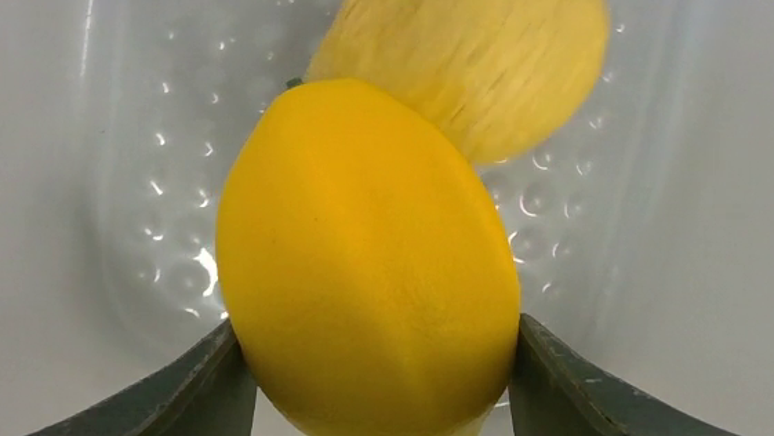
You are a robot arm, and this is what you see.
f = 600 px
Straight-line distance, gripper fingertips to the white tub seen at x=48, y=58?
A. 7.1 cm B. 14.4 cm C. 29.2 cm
B

